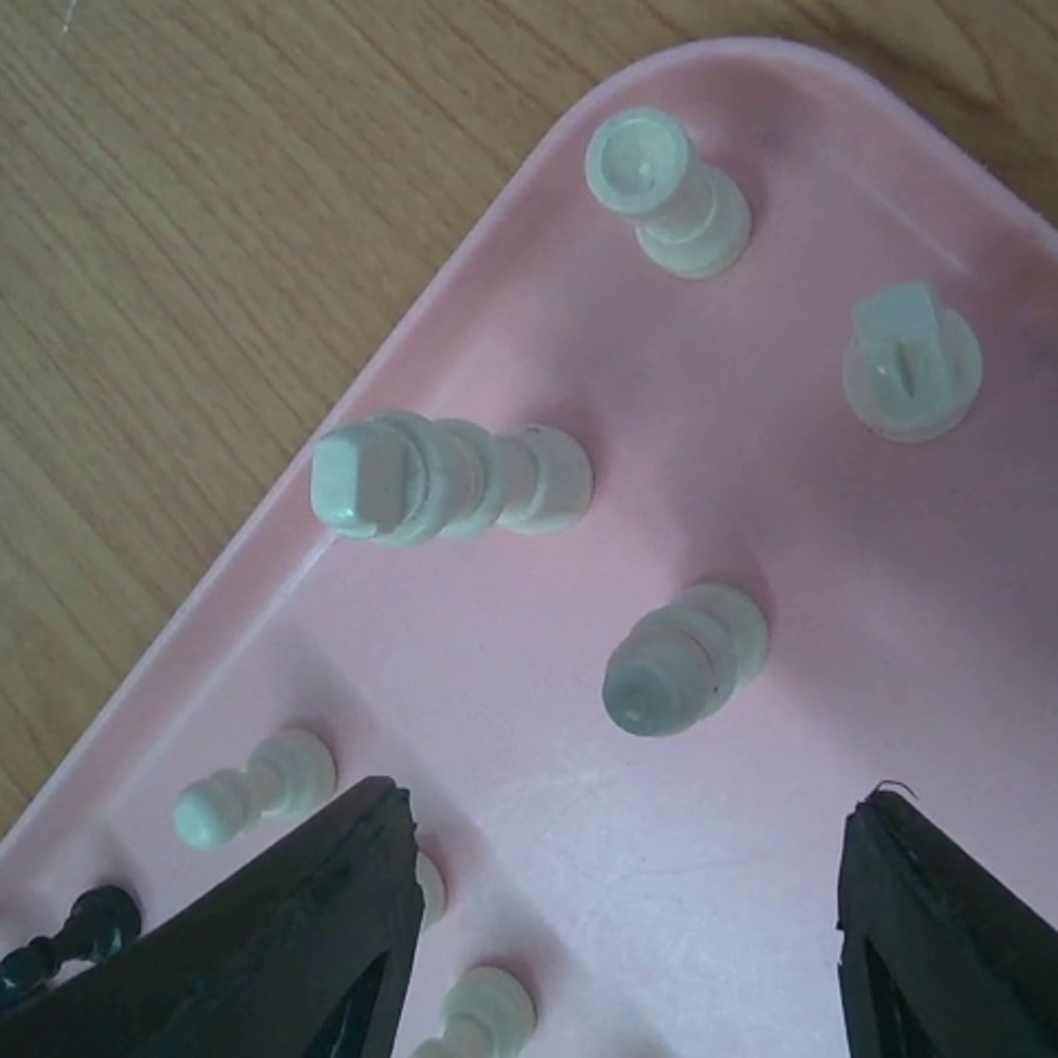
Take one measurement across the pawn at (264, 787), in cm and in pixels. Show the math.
Real size ≈ 2.8 cm
Endpoints: (177, 831), (329, 755)
Size in the image = sqrt((329 - 177)^2 + (831 - 755)^2) = 170 px
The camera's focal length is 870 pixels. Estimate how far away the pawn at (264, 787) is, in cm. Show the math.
Distance from the camera = focal length * real size / size in the image = 870 * 2.8 / 170 = 14.3 cm
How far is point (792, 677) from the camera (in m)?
0.133
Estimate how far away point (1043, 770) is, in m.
0.122
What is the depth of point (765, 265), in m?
0.130
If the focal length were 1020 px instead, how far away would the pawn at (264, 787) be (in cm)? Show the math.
Distance from the camera = focal length * real size / size in the image = 1020 * 2.8 / 170 = 16.8 cm
